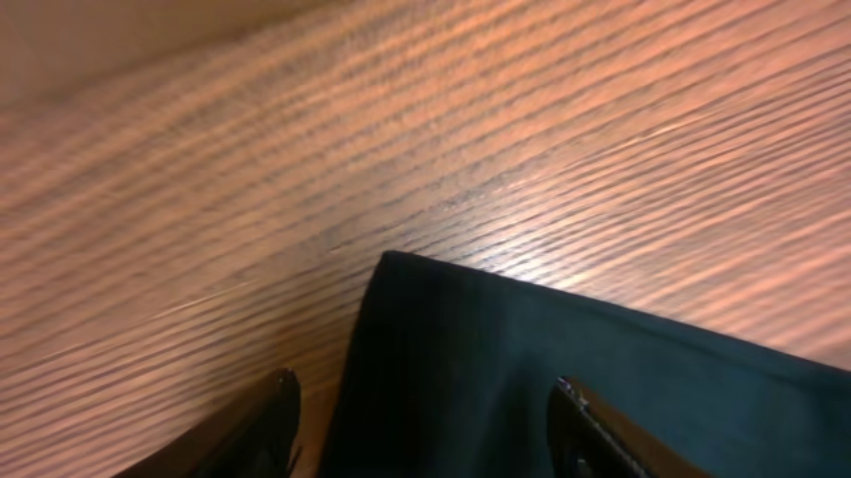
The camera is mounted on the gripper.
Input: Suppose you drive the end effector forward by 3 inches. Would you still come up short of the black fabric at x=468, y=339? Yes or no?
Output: no
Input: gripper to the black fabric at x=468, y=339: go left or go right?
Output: right
